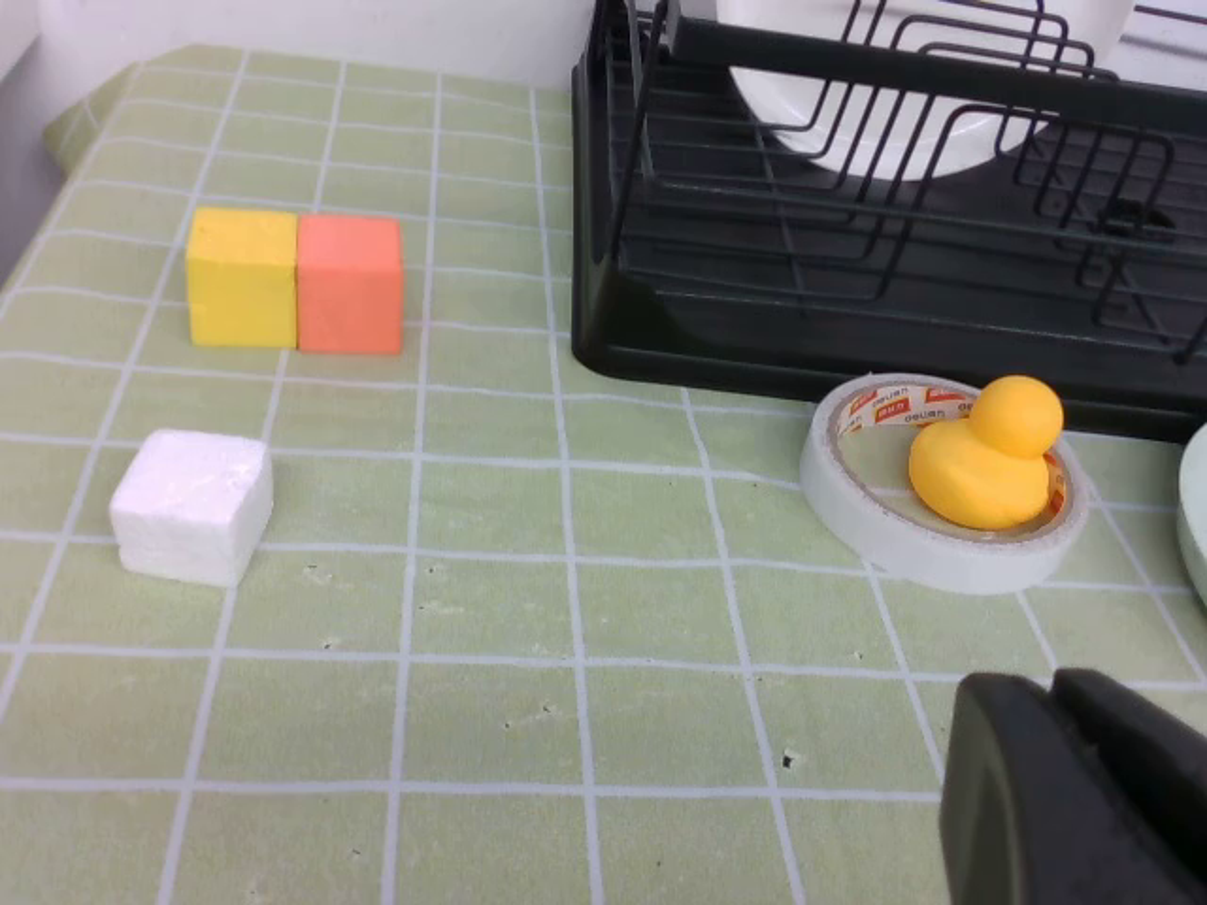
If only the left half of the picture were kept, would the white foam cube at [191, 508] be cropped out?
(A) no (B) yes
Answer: (A) no
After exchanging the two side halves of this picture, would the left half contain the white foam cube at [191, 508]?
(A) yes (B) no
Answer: (B) no
